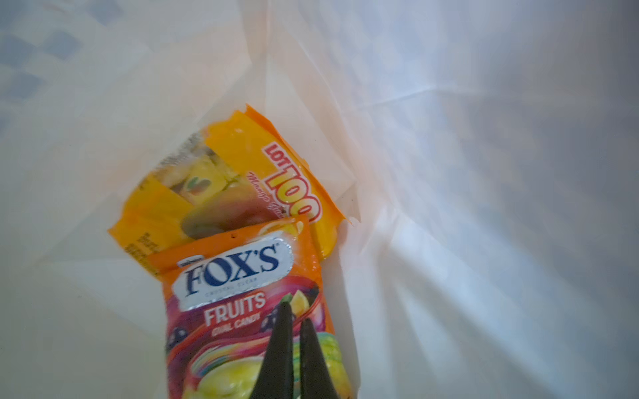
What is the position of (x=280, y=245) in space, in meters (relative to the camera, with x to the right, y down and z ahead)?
(-0.019, 0.029, 0.158)

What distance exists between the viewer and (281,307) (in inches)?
3.52

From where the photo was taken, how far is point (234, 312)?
0.146 meters

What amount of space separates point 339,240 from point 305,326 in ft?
0.426

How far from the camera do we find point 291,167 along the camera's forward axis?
0.560 ft

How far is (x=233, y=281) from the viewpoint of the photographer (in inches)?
5.98

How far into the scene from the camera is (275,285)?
0.491 ft

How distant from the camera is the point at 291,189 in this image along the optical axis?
0.572 ft

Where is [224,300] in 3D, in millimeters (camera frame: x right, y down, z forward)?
(-54, 62, 149)

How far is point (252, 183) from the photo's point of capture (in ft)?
0.566

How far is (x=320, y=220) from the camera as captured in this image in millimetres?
184

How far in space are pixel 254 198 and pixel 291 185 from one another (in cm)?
3.1

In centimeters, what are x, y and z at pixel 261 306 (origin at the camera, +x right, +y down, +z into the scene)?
(-2.9, 6.4, 14.6)

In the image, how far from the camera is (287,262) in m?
0.155
